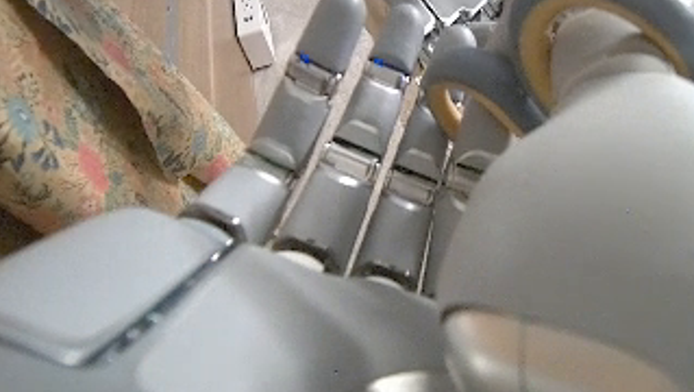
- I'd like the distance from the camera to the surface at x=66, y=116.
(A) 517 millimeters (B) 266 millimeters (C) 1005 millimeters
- B
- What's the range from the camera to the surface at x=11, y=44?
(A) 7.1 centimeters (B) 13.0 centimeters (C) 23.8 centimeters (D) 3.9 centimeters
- C
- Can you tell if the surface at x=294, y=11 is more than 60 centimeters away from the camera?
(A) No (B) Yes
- B
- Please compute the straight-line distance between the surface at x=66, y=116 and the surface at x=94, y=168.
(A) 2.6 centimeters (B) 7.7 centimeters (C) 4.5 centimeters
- A
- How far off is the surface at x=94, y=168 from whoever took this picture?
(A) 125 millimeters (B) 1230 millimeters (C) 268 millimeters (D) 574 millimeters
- C
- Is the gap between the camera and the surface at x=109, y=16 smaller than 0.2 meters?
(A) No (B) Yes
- A
